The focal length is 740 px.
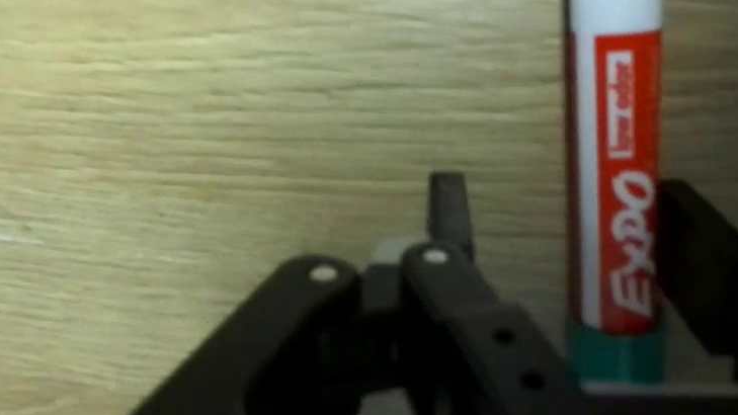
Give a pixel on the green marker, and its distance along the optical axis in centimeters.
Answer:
(628,91), 15.2 centimeters

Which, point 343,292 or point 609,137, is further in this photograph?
point 609,137

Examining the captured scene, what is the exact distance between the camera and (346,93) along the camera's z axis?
17.2 centimetres

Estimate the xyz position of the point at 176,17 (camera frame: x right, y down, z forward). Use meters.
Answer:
(-0.044, -0.044, 0.172)

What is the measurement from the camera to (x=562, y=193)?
0.172 m

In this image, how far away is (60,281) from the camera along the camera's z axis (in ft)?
0.650

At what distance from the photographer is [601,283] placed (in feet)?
0.556

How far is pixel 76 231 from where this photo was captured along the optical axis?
193mm

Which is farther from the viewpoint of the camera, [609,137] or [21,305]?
[21,305]

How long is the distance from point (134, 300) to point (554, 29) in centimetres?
12.4

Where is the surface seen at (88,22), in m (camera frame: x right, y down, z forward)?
(-0.066, -0.044, 0.175)

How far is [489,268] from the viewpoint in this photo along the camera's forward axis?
0.593ft

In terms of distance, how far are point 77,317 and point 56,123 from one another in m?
0.051

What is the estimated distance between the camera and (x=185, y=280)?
0.192 m

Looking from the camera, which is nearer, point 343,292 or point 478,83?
point 343,292

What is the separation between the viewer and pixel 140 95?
0.179 metres

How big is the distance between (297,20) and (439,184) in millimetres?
50

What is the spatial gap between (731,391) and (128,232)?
0.472 feet
